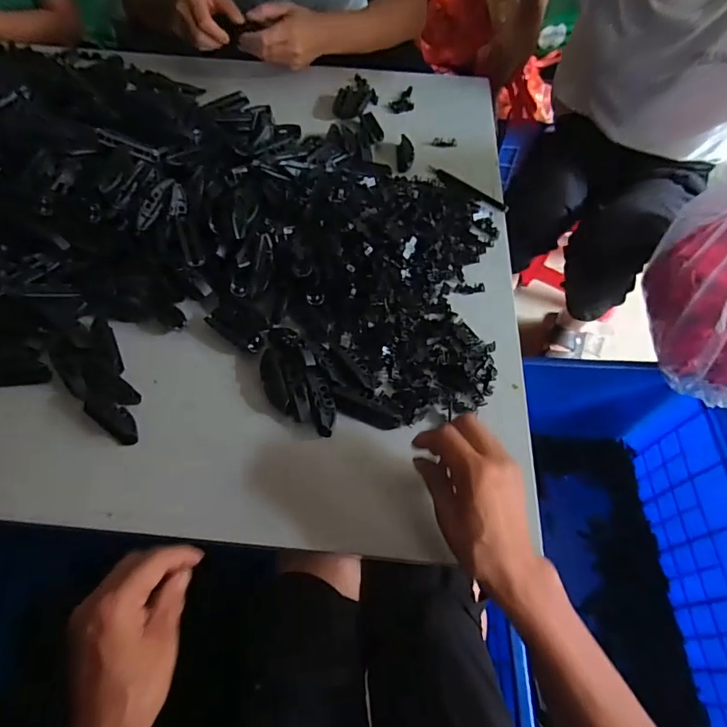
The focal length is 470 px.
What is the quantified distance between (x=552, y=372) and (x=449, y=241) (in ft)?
1.852

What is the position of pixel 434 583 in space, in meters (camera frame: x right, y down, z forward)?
(0.067, 0.207, 0.445)

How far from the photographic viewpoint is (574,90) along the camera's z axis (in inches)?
36.73

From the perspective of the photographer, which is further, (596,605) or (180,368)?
(596,605)

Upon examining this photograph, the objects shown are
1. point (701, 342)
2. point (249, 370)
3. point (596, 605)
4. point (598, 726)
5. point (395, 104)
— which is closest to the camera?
point (598, 726)

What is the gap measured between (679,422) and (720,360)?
23.5cm

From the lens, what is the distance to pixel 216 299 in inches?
20.47

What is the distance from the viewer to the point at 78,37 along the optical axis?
101.9 centimetres

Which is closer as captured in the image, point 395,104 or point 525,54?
point 395,104

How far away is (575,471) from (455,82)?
0.805m

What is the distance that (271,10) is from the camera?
738 mm

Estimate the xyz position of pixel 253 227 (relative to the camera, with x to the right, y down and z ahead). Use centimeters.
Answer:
(-12.4, -15.2, 53.0)

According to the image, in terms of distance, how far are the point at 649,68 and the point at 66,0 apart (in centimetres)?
113.2

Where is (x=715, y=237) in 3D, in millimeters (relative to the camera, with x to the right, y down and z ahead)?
(477, -171, 641)

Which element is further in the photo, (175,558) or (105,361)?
(105,361)

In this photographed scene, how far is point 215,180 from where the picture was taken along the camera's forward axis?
0.565 metres

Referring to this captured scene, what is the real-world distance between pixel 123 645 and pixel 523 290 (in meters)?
1.233

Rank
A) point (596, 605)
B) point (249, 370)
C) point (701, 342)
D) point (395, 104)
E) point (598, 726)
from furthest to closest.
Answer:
point (596, 605)
point (395, 104)
point (701, 342)
point (249, 370)
point (598, 726)

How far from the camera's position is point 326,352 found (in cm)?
48.3

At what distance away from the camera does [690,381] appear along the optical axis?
73.0 cm

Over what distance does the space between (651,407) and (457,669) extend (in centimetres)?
69.2

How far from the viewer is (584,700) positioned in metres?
0.311

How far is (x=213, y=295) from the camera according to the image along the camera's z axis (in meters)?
0.518
